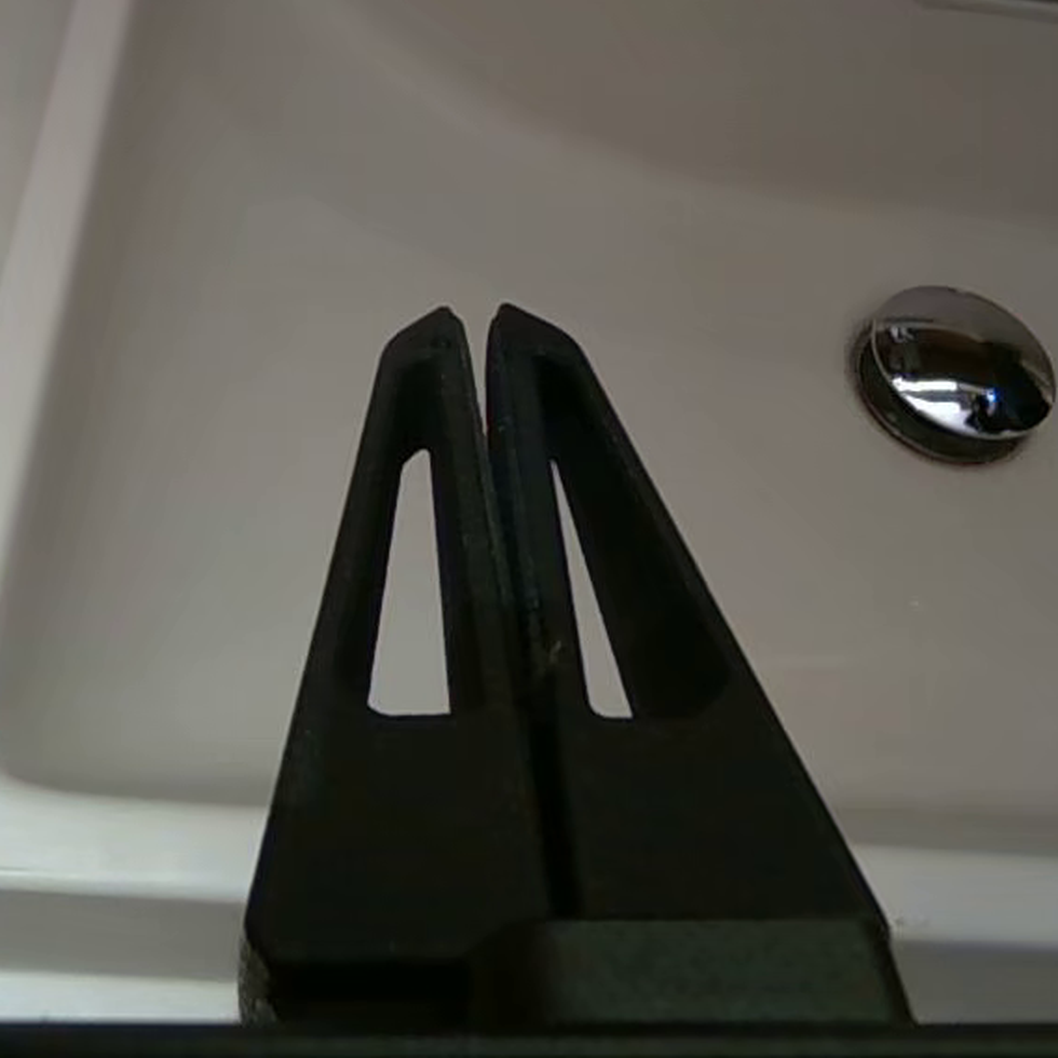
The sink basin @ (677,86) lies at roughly 448mm from the camera.
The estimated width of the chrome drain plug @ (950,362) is 68mm.
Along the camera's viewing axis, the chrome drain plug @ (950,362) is 431mm out.
